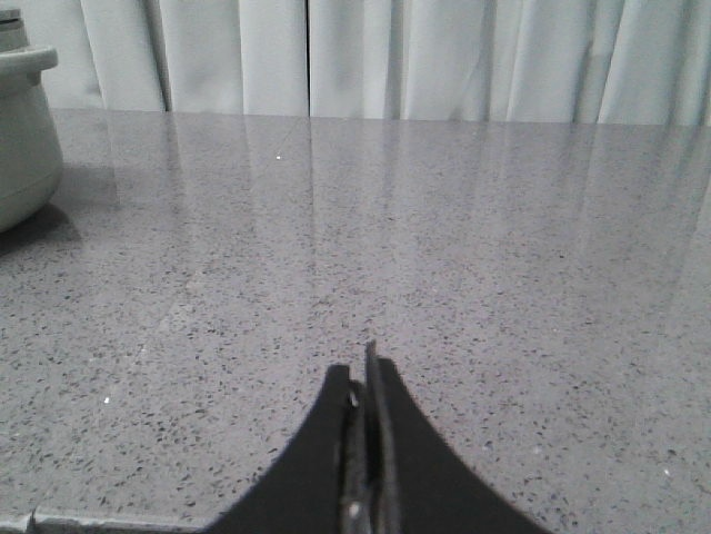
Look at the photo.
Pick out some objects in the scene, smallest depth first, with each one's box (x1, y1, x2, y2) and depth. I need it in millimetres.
1. gray round pot: [0, 9, 62, 231], 368 mm
2. white curtain: [10, 0, 711, 125], 700 mm

